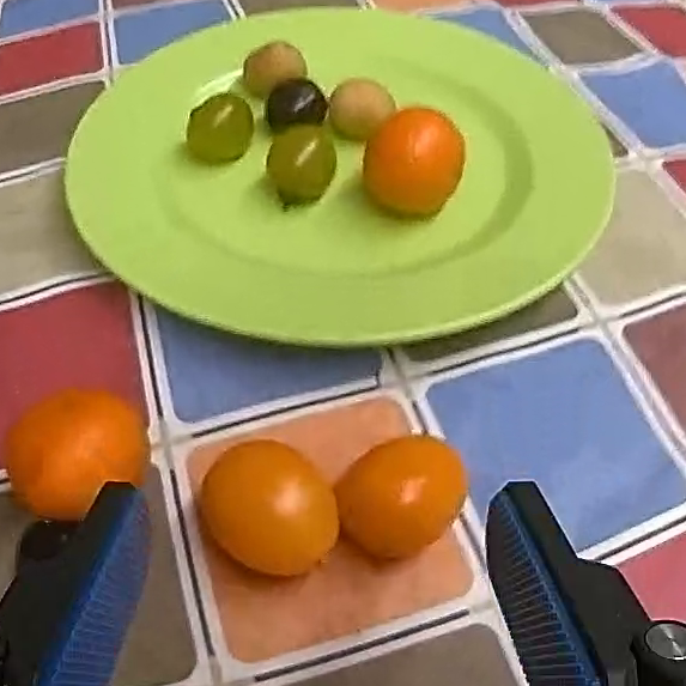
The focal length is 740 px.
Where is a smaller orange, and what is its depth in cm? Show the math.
Pixel: (417, 156)
Edge pixels: (414, 107), (414, 216)
Size in the image = 216 - 107 = 109 px
Real size: about 3.9 cm
Depth = focal length * real size / size in the image = 740 * 3.9 / 109 = 26.5 cm
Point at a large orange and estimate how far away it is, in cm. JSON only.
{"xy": [78, 442], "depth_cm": 18.0}
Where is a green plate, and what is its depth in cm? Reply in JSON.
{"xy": [204, 242], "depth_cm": 26.2}
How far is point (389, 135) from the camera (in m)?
0.26
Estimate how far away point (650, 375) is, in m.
0.23
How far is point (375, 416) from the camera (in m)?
0.22
